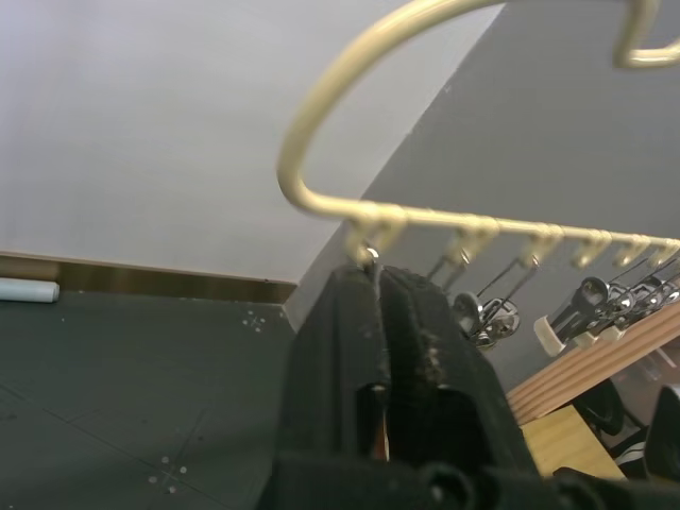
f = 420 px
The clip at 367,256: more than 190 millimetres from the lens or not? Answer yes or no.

no

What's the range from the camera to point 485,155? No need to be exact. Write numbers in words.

eight hundred seventy-four millimetres

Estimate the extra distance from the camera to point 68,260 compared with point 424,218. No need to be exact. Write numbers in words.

seven hundred sixty-six millimetres

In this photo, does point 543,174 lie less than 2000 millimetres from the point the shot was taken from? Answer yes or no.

yes

